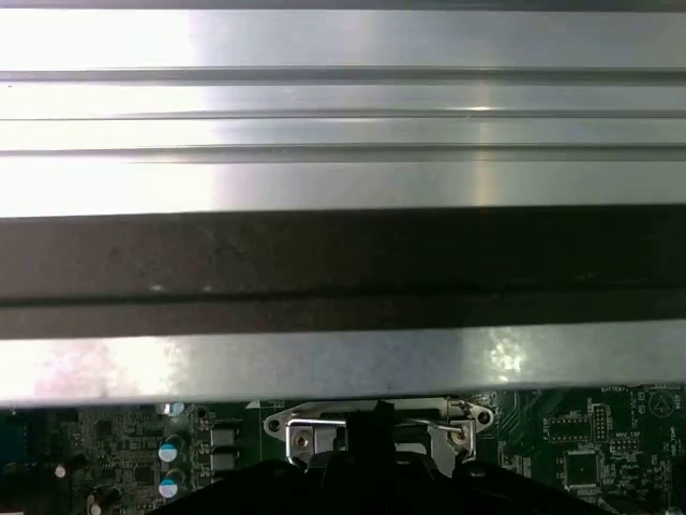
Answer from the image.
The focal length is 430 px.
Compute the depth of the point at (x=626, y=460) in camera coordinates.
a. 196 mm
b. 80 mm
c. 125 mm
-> a
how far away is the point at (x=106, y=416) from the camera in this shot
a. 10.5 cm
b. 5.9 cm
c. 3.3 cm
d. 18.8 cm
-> d
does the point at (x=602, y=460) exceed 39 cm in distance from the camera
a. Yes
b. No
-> b
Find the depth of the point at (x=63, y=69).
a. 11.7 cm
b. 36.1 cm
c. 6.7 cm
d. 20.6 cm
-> d
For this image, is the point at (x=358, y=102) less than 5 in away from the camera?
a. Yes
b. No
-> b
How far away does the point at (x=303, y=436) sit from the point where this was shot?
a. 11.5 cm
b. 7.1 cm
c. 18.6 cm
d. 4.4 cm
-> c
